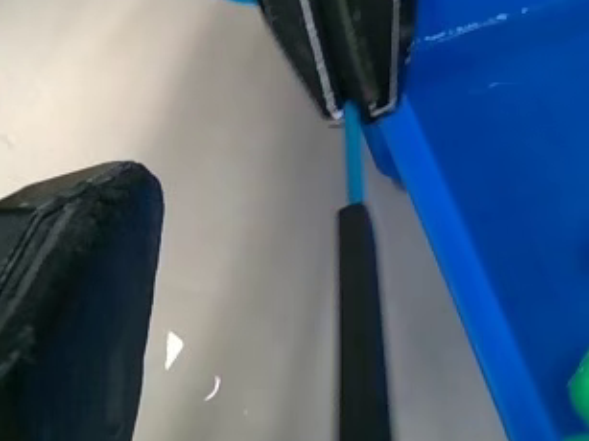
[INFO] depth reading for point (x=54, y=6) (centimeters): 39.0
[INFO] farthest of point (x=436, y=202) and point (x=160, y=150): point (x=160, y=150)
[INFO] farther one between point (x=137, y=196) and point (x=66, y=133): point (x=66, y=133)
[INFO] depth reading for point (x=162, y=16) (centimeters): 36.5
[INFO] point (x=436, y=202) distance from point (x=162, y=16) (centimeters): 22.9
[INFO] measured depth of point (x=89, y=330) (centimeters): 7.3
